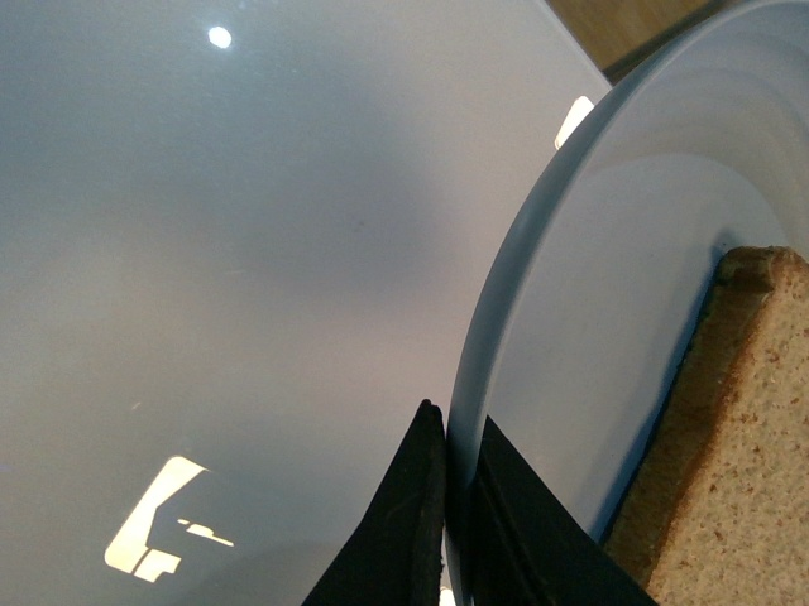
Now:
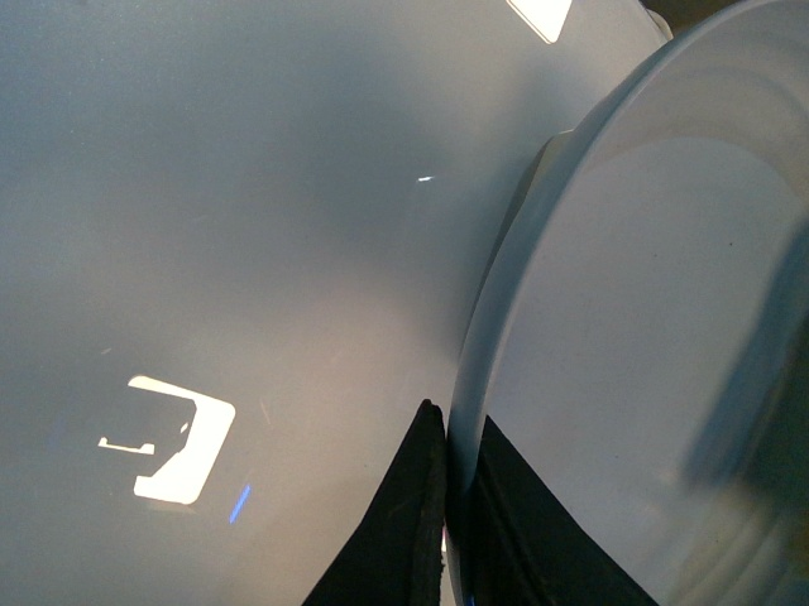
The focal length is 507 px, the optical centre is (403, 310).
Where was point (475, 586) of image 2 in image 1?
on the gripper
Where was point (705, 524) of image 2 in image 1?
out of view
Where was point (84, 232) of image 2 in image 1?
[341, 393]
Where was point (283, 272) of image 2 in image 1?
hidden
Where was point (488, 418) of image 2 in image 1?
on the gripper
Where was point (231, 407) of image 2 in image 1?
hidden
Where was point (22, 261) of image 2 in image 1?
[302, 412]
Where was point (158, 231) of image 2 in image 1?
[386, 394]
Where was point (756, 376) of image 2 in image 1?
out of view
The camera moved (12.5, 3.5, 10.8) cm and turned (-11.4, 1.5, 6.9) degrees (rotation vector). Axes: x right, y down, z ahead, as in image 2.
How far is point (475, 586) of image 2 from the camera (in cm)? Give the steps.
Same point in image 1: it moves with the camera, so can't triangulate
Estimated depth ≈ 7.9 cm
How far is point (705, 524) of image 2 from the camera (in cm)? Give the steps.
Same point in image 1: out of view, so can't triangulate
Estimated depth ≈ 17.9 cm
